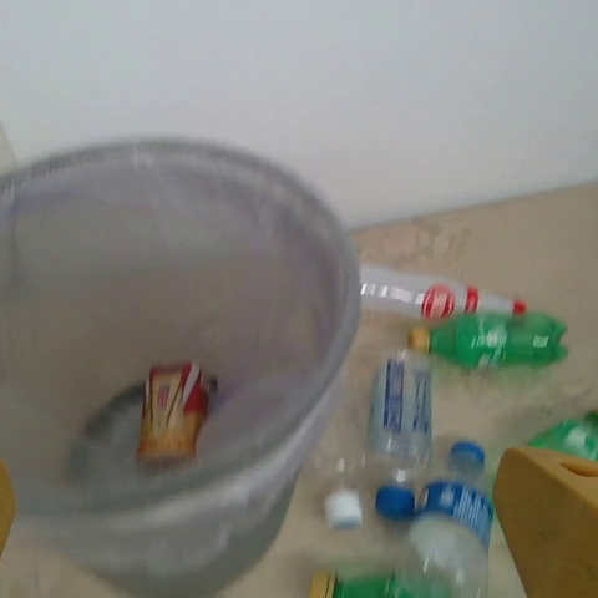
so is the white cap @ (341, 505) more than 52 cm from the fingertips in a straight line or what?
No.
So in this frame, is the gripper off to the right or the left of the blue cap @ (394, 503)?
left
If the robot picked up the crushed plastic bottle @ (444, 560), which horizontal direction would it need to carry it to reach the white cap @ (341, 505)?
left
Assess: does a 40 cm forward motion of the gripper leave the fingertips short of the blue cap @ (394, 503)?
No.
